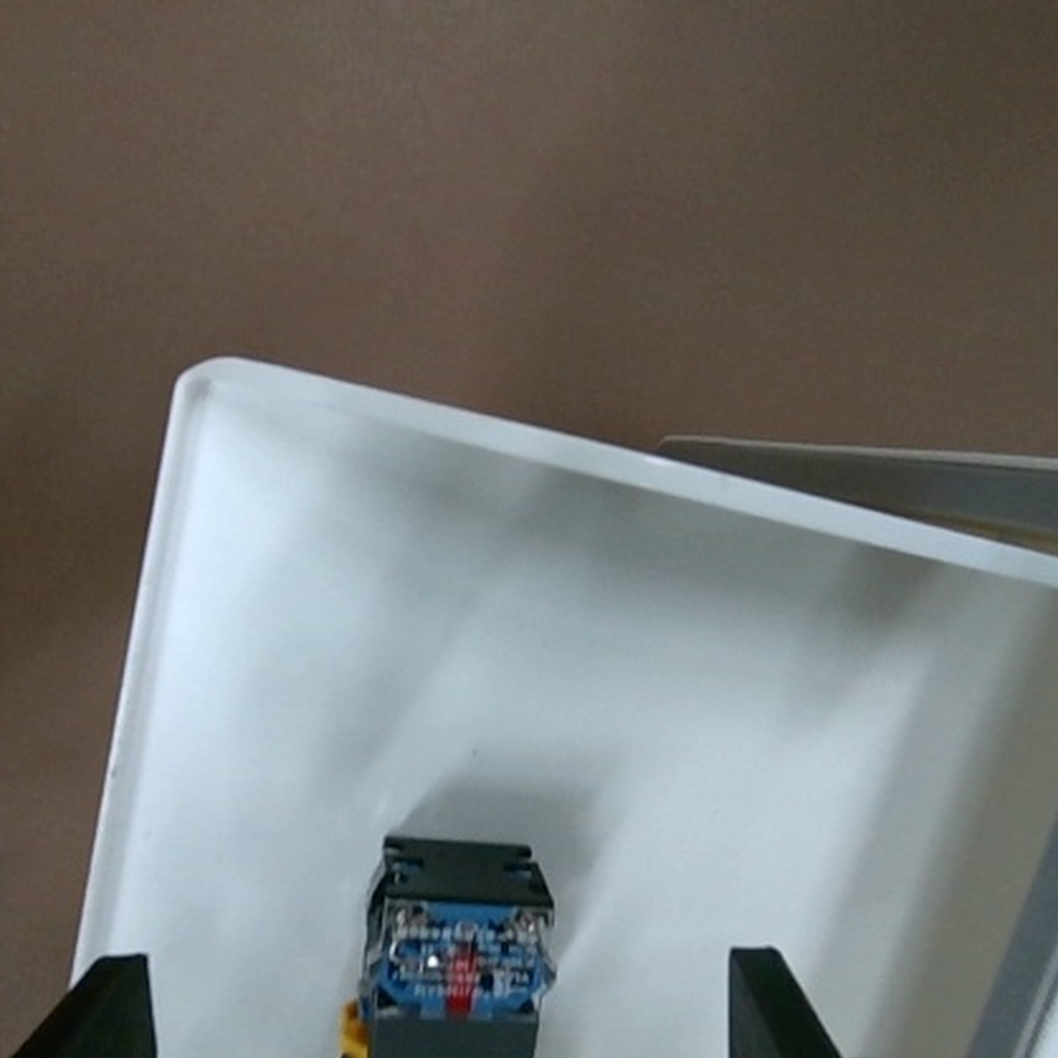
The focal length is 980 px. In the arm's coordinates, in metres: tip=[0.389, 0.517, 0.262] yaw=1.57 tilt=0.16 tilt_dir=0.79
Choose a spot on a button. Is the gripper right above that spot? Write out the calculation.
Button: at (449, 1003)
Going straight down, the gripper lands at: (428, 857)
Error right in the picture ≈ 0.003 m
Error up in the picture ≈ -0.026 m
Picture right, in the arm's axes = (cos(yaw), sin(yaw)) = (cos(1.57), sin(1.57)) = (0.001, 1.000)
Picture up, in the arm's axes = (-sin(yaw), cos(yaw)) = (-1.000, 0.001)
Move = error right · picture right + error up · picture up = 0.003 · (0.001, 1.000) + (-0.026) · (-1.000, 0.001) = (0.026, 0.003) m
Target = tip + move = (0.389, 0.517) + (0.026, 0.003) = (0.415, 0.520) m
Distance to move = √(0.026² + 0.003²) = 0.026 m
Lined up (within 0.02 m)? 0.026 ≥ 0.02, so no
